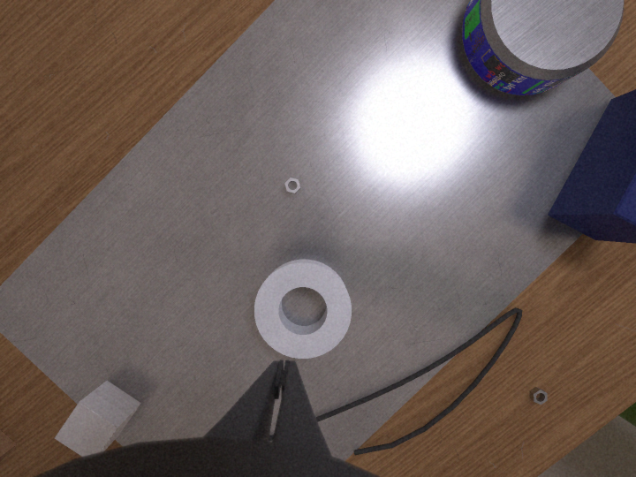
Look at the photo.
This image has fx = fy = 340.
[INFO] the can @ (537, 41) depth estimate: 199 millimetres
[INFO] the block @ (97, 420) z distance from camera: 217 millimetres
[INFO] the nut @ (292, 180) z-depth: 233 millimetres
